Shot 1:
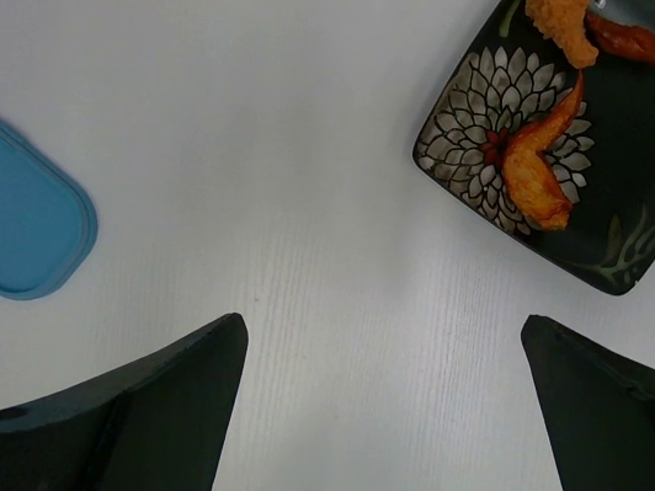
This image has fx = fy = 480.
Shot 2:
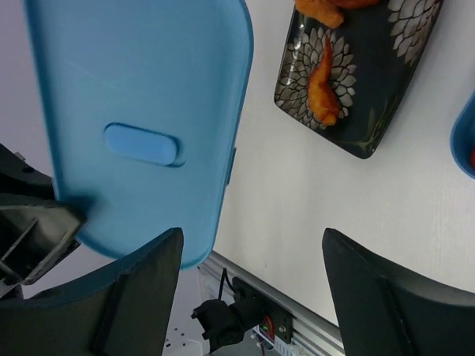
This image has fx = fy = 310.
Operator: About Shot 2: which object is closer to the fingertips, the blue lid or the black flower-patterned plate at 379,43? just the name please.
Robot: blue lid
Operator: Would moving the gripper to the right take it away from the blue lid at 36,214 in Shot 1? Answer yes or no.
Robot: yes
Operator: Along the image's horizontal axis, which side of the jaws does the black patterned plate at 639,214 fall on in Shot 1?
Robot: right
